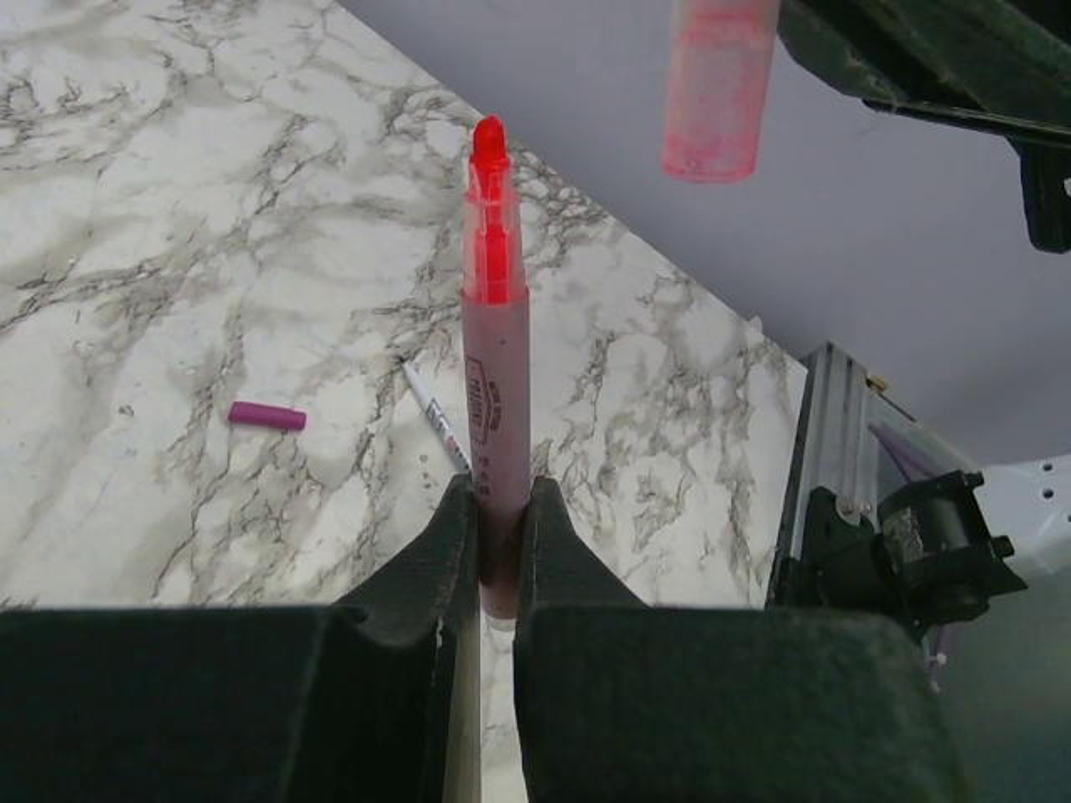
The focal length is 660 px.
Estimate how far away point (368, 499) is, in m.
0.39
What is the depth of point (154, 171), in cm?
43.7
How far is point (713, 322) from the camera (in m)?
0.66
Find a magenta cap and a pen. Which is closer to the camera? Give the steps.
Magenta cap: pixel (243, 410), depth ≈ 37.2 cm
Pen: pixel (492, 283), depth ≈ 9.9 cm
Compare the depths: 9.9 < 37.2
Closer: pen
